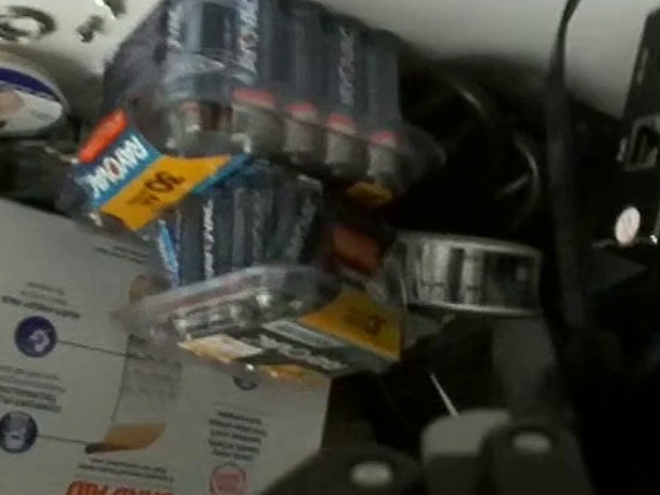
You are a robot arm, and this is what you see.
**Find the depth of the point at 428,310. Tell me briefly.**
About 33.9 cm.

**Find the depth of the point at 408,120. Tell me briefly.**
About 32.2 cm.

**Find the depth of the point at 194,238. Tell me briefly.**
About 32.1 cm.

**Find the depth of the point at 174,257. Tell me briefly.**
About 32.9 cm.

